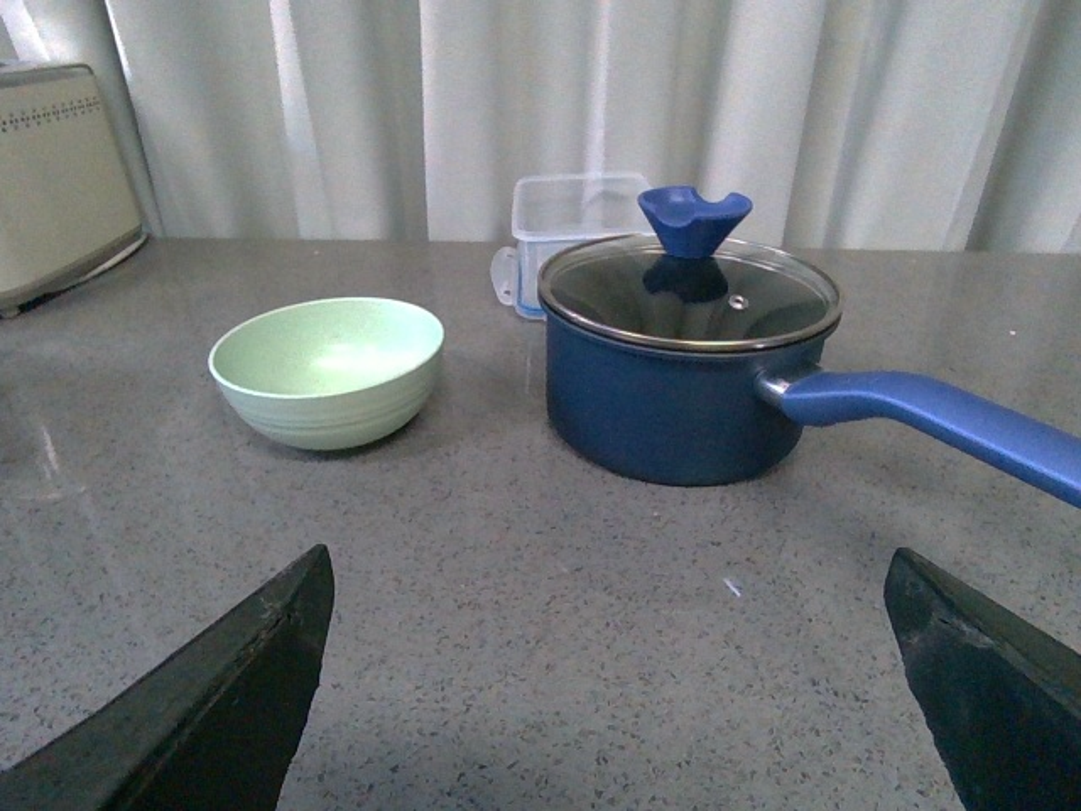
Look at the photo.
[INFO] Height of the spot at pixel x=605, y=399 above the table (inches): 1.9
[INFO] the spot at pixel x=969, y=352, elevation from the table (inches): 0.0
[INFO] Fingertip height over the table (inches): 6.1
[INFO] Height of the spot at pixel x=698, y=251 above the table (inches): 4.5
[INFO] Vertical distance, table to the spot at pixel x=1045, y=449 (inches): 3.7
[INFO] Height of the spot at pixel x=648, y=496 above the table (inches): 0.0
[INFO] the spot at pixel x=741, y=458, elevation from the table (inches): 0.8
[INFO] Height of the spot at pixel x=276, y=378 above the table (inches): 1.0
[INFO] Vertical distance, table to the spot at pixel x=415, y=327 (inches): 1.9
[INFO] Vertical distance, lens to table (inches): 8.9
